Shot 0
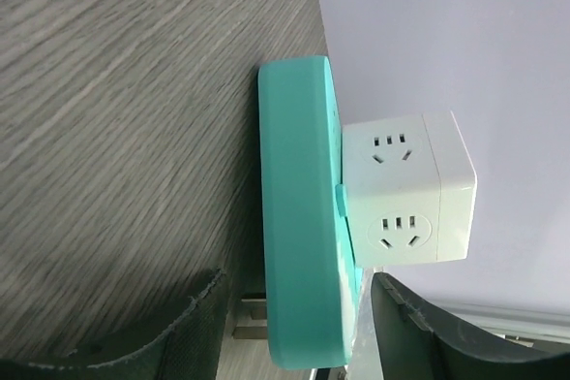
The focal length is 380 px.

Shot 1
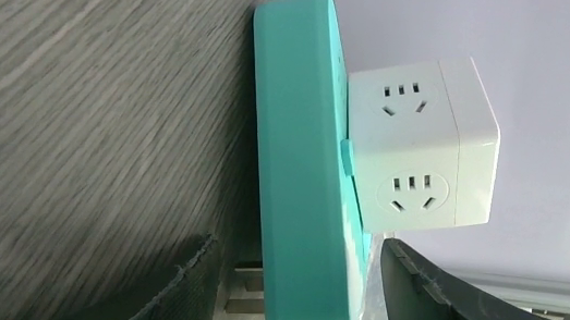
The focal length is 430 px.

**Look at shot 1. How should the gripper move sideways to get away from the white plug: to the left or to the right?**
Left.

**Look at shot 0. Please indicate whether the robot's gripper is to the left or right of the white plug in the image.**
Left.

